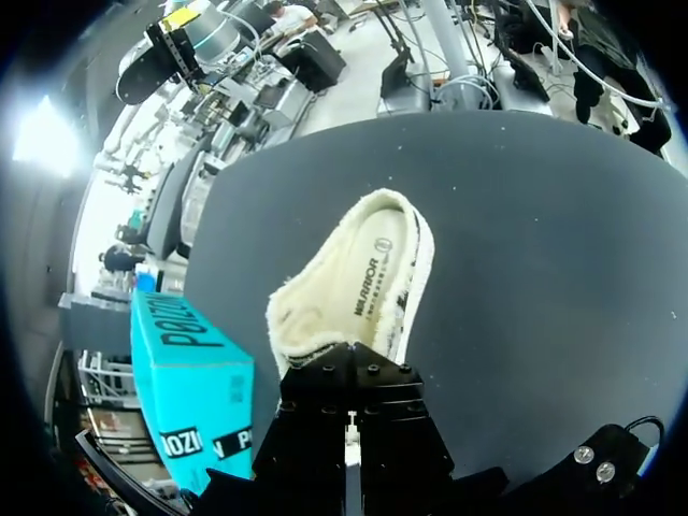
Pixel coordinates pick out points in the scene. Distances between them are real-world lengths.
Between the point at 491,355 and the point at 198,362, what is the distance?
0.314 meters

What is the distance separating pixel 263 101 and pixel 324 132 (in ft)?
5.302

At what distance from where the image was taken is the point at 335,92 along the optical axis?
154.1cm

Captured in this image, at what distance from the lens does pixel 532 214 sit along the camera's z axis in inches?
5.91

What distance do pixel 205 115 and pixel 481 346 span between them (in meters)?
4.078

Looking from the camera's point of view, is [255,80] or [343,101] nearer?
[343,101]

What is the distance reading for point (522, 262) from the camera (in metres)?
0.150

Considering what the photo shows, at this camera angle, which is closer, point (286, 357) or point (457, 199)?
point (286, 357)

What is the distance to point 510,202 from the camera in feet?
0.536

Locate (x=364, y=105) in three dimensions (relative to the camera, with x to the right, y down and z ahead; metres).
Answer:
(0.099, -1.118, 1.317)

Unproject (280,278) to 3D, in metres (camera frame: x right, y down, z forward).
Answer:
(-0.093, 0.019, 0.290)

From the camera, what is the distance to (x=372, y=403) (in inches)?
2.79

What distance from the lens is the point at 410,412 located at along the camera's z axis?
0.215 ft

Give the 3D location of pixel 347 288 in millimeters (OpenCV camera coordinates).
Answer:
(-2, 19, 180)

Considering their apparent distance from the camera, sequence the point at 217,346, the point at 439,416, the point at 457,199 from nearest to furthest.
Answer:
the point at 439,416 < the point at 457,199 < the point at 217,346

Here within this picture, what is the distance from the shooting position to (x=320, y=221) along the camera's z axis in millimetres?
272

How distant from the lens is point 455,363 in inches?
6.48

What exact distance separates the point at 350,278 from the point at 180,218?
1144mm

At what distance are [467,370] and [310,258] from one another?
0.678ft

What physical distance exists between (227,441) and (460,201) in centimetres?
44.3

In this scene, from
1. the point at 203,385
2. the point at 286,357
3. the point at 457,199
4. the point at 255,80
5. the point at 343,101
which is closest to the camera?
the point at 286,357

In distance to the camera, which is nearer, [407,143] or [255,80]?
[407,143]

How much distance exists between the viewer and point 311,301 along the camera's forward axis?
0.154m
